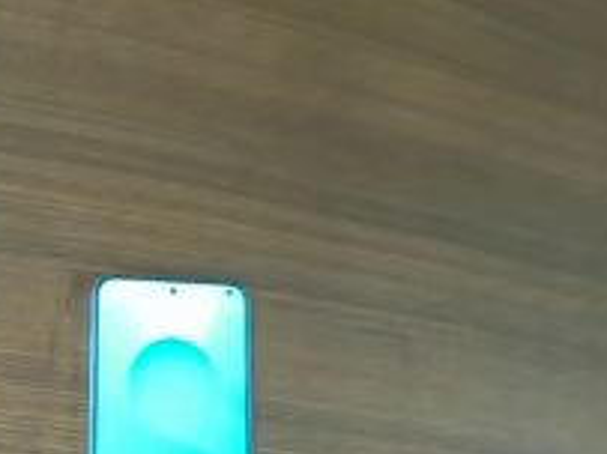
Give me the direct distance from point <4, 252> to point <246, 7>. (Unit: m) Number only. 0.171
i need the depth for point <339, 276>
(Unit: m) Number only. 0.461
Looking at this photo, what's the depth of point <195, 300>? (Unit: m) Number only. 0.420
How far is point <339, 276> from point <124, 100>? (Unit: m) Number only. 0.129
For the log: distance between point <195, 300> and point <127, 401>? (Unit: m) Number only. 0.054
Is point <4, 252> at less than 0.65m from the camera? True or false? true
